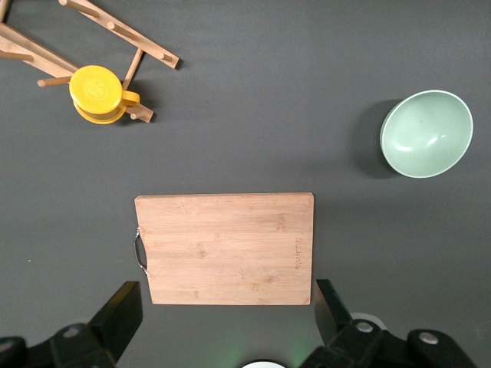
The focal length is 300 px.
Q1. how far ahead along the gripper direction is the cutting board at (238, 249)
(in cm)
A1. 40.2

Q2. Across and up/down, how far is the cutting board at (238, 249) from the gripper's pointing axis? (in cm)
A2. left: 0.9, down: 9.3

